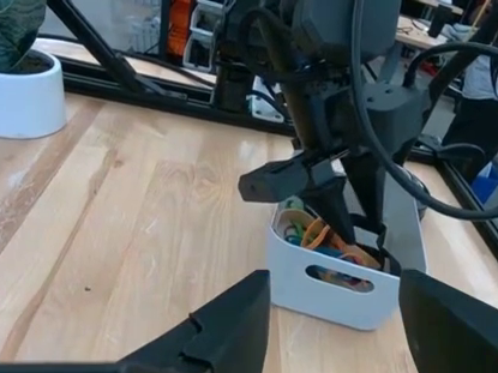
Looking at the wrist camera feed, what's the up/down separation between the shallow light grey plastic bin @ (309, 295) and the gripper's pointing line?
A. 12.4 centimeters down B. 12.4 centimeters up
A
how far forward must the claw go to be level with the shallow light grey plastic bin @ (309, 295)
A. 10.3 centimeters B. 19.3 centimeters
B
